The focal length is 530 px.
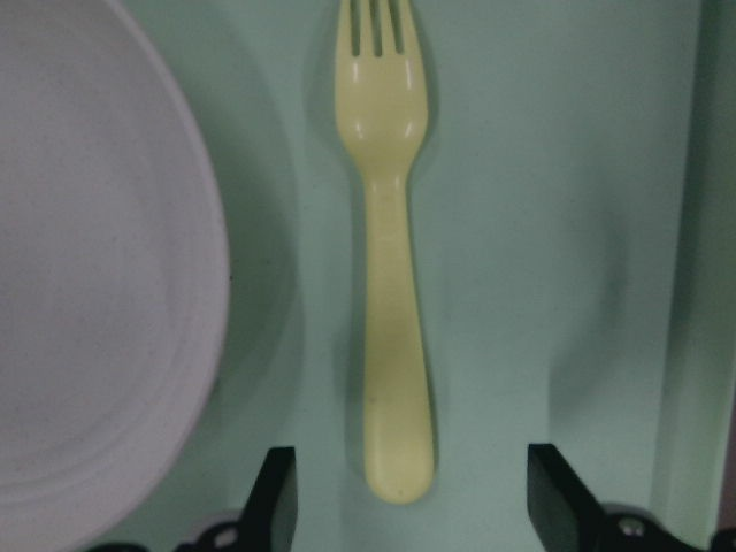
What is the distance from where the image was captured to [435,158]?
157mm

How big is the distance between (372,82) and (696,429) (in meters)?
0.15

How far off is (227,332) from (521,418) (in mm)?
98

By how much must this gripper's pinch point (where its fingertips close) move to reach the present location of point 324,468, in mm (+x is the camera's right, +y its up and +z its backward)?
(-27, -6, -17)

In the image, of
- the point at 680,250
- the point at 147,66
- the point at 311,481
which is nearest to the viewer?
the point at 147,66

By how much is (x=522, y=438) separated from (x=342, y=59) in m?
0.13

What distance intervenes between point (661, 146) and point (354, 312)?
0.335ft

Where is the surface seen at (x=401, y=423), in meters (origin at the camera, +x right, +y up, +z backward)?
(0.010, -0.046, -0.169)

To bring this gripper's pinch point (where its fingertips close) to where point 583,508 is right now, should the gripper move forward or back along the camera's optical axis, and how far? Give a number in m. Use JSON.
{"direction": "back", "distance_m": 0.045}

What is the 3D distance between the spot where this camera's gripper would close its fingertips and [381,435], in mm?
14

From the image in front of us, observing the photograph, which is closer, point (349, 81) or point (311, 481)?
point (349, 81)

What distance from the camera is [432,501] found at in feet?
0.58

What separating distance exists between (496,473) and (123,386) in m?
0.12

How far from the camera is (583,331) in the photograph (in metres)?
0.16

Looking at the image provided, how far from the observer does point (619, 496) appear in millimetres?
174

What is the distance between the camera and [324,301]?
16.6 centimetres

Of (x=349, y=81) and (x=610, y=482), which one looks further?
(x=610, y=482)

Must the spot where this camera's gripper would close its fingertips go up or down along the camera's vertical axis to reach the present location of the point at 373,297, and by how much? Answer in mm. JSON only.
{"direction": "up", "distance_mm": 52}

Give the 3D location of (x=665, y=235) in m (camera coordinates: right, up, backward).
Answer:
(0.088, 0.013, -0.158)

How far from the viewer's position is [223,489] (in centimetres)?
18.1

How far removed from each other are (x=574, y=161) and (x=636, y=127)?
1.9cm

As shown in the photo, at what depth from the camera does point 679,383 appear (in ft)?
0.54

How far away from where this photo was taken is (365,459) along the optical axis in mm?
173

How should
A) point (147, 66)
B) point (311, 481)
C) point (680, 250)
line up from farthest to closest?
point (311, 481)
point (680, 250)
point (147, 66)

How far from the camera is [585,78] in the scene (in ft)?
0.49

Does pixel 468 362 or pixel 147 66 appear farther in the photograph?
pixel 468 362

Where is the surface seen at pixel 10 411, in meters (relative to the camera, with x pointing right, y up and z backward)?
(-0.120, -0.045, -0.178)
